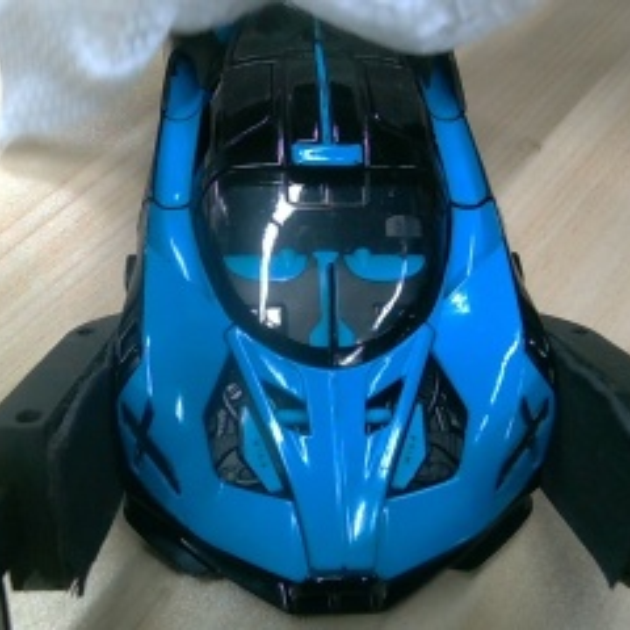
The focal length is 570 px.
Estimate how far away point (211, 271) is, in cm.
8.6
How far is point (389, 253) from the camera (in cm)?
8.6
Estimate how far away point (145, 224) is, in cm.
9.2
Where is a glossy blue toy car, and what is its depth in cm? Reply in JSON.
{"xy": [334, 360], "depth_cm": 7.9}
